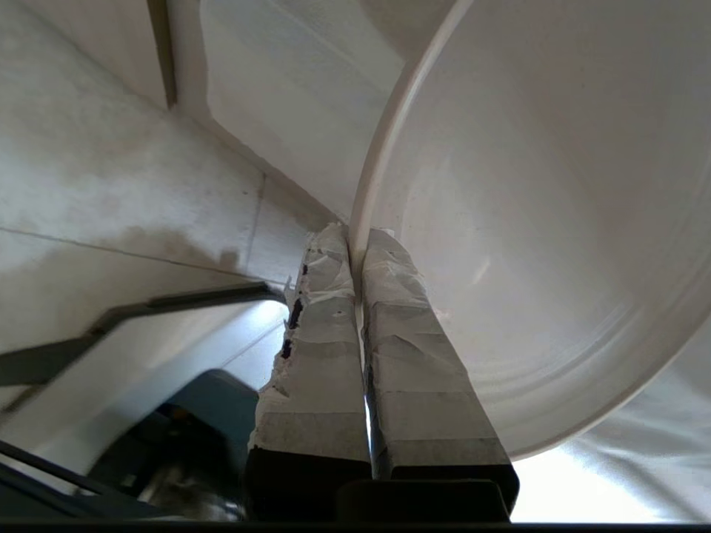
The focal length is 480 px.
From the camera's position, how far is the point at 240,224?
2.278 feet

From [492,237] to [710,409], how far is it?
31.0cm

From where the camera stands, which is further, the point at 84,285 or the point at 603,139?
the point at 84,285

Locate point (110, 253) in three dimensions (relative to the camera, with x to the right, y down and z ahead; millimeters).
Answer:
(-339, -18, 641)

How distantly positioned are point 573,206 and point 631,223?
0.030m

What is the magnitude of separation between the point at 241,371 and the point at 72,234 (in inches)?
13.53

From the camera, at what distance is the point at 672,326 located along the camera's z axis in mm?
205

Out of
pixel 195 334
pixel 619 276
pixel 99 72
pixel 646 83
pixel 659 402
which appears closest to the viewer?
pixel 646 83

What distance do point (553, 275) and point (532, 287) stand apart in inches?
0.40

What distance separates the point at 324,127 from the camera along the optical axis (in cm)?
31.2

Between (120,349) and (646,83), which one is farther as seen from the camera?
(120,349)

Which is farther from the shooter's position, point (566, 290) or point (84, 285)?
point (84, 285)

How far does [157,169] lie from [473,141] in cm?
58.8

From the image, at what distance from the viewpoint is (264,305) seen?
1.563 ft

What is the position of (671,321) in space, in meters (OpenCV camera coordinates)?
(0.127, 0.022, 0.206)

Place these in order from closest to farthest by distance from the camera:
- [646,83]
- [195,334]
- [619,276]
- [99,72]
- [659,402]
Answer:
[646,83] < [619,276] < [659,402] < [195,334] < [99,72]

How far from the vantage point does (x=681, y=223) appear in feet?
0.664

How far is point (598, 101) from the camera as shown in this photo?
0.177 m

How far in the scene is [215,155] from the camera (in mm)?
668

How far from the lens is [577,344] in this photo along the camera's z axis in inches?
8.20

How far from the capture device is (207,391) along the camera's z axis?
1.527 feet

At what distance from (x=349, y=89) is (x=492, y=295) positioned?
0.140 metres

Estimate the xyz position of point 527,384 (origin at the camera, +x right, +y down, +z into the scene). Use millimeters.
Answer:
(70, 48, 203)
